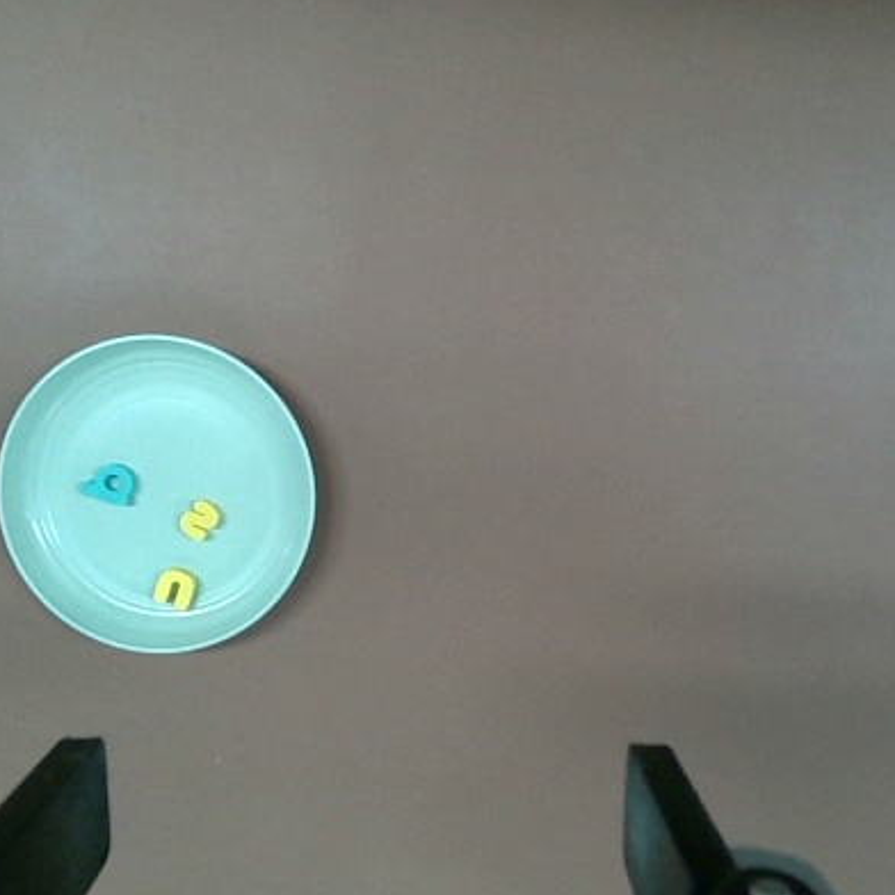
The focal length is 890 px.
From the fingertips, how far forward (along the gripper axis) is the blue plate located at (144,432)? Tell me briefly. Approximately 403 mm.
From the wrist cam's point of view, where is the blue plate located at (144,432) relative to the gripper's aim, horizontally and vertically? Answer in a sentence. Move 168 mm to the left and 19 mm up to align with the blue plate located at (144,432).
